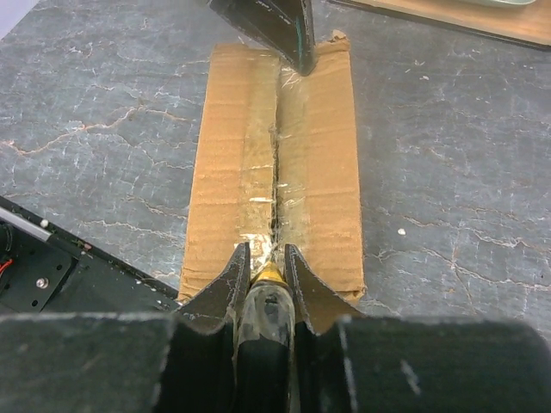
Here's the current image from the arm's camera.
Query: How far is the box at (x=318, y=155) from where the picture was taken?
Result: ~23.5 centimetres
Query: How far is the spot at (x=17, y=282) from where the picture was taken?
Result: ~34.8 centimetres
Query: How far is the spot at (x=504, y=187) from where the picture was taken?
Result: ~34.8 centimetres
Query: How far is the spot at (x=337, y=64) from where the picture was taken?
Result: ~25.6 centimetres
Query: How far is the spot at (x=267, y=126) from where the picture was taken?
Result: ~24.4 centimetres
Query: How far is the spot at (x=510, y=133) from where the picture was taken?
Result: ~37.0 centimetres
